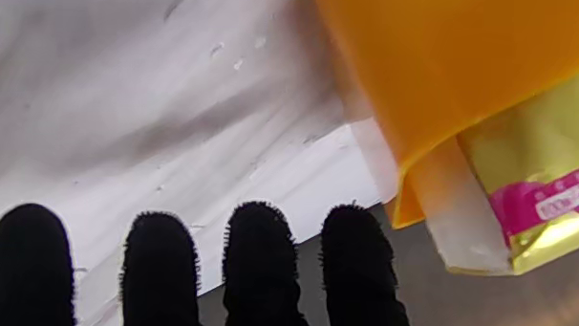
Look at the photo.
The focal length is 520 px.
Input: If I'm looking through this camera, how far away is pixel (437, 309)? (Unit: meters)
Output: I'd estimate 0.432 m.
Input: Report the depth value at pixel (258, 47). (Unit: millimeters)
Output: Estimated at 161 mm.
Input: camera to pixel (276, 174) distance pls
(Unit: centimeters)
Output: Depth: 27.0 cm.
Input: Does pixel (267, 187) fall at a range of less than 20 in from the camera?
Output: Yep.
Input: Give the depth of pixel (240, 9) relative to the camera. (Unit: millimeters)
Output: Estimated at 141 mm.
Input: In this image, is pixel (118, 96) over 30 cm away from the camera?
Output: Nope.
